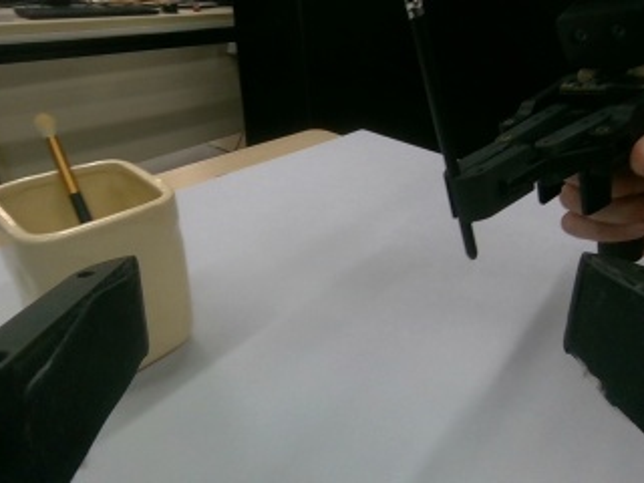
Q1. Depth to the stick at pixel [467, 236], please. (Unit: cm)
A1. Somewhere near 21 centimetres.

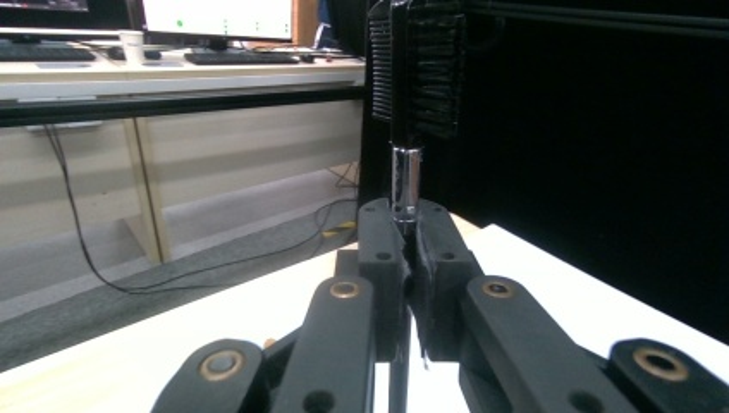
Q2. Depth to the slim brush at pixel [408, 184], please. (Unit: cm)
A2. Somewhere near 9 centimetres.

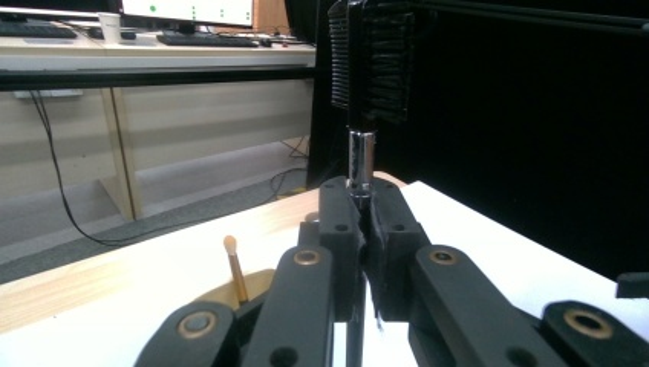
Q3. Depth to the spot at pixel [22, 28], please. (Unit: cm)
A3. Somewhere near 111 centimetres.

